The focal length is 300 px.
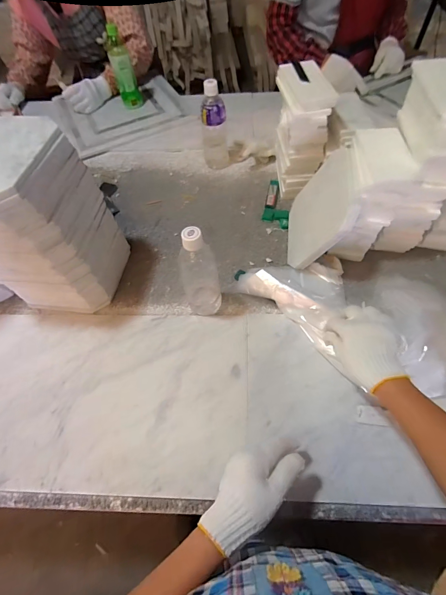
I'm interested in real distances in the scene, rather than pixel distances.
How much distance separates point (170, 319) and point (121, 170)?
53.6 centimetres

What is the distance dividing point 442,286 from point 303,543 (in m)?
0.609

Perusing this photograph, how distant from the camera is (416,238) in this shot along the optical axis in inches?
24.77

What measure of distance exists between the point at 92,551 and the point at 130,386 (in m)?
0.967

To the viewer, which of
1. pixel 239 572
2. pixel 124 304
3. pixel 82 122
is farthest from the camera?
pixel 82 122

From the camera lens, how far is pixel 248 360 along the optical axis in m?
0.546

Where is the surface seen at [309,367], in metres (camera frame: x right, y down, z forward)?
(0.153, 0.125, 0.532)

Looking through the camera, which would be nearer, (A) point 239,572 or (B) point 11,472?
(A) point 239,572

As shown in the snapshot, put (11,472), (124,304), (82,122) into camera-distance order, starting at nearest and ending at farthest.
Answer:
(11,472), (124,304), (82,122)

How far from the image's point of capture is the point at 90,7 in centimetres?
102.1

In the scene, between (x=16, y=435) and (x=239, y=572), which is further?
(x=16, y=435)

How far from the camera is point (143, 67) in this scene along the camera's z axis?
106.7 centimetres

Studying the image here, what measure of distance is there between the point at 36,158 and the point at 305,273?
1.678 feet

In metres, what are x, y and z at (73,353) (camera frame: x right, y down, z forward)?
(-0.282, 0.106, 0.567)

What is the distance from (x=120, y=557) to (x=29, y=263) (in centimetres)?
115.8

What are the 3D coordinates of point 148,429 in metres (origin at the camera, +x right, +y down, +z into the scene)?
(-0.123, 0.217, 0.492)

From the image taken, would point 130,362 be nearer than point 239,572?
No

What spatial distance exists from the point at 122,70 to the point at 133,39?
0.586 feet

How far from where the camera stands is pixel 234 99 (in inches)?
40.10

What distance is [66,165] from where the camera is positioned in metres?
0.468

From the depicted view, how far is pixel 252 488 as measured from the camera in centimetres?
34.4

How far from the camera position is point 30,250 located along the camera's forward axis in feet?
1.481

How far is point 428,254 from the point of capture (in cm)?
66.7
